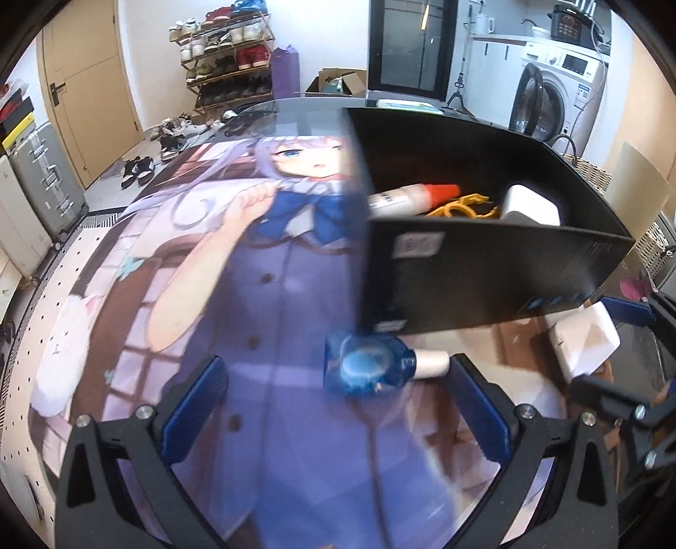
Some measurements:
Q: Tell me the distance between the red cap near <441, 193> and the blue bottle near <368, 368>.
A: Roughly 13.9 centimeters.
Q: what's the gap in depth from the blue bottle near <368, 368> to the white block near <532, 207>
A: 2.5 centimeters, approximately.
Q: How far away does the red cap near <441, 193> sit from the point where this was shot?
A: Estimated at 17.2 centimeters.
Q: The black box near <486, 275> is how far from the camera?
A: 8.8 centimeters from the camera.
Q: What's the camera depth reading for pixel <453, 184>?
A: Close to 17.7 centimeters.
Q: distance from camera to pixel <220, 453>?
A: Depth: 8.9 centimeters.
Q: camera to pixel <239, 235> distance pls
A: The depth is 17.2 centimeters.
Q: Camera distance of pixel <273, 412>?
A: Maybe 10.3 centimeters.
